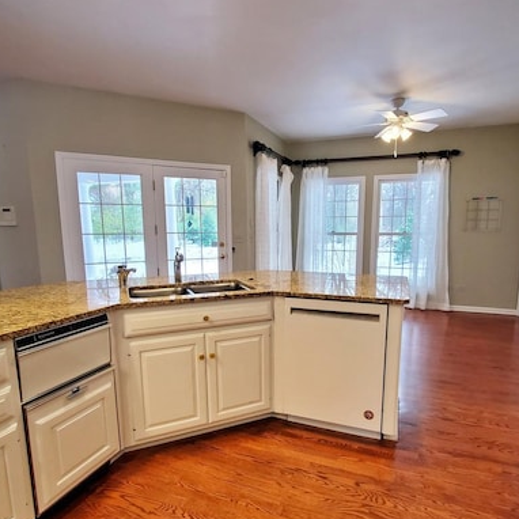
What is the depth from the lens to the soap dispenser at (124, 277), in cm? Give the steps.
Opposite edges: (125, 264), (125, 288)
True size across the view ≈ 14.9 cm
Size in the image = 288 - 264 = 24 px
Focal length ≈ 330 px
Depth = focal length * true size / size in the image = 330 * 14.9 / 24 = 204.9 cm
